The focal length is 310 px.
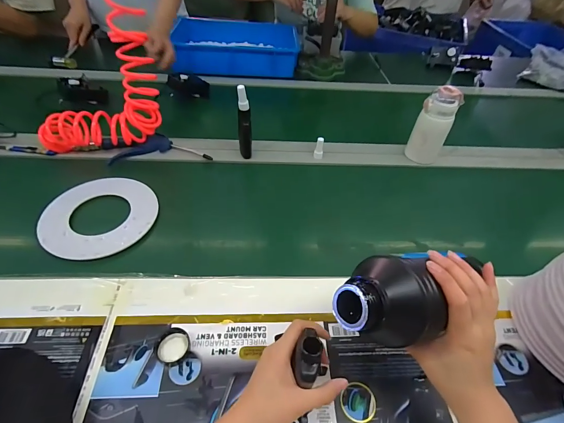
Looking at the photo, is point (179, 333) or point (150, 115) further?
point (150, 115)

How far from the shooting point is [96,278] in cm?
48.4

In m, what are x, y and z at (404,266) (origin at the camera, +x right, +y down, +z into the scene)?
(0.117, 0.053, 0.300)

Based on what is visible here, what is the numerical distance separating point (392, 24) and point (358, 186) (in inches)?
50.46

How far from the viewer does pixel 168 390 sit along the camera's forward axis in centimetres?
39.4

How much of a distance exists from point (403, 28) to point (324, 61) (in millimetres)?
851

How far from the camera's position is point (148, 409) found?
0.380 metres

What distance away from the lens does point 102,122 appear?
65.3 cm

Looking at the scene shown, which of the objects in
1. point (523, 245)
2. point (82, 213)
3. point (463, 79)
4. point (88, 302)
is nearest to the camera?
point (88, 302)

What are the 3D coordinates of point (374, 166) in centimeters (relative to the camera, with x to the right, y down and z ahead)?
(22.1, -10.8, 74.7)

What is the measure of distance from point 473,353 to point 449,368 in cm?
2.9

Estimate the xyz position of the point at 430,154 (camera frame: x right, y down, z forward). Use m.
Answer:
(0.340, -0.130, 0.719)

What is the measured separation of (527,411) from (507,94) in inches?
39.02

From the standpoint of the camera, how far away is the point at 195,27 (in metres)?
1.106

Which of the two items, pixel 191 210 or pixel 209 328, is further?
pixel 191 210

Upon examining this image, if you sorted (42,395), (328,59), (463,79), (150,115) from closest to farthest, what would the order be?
(42,395) → (150,115) → (328,59) → (463,79)

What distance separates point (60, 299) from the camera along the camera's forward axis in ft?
1.502

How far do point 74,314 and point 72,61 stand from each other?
815mm

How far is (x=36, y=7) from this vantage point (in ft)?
3.143

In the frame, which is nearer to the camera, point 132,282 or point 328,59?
point 132,282

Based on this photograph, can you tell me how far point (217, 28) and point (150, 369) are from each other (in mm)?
1127

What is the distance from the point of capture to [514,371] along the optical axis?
0.426 m

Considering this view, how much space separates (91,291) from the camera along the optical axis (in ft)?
1.534
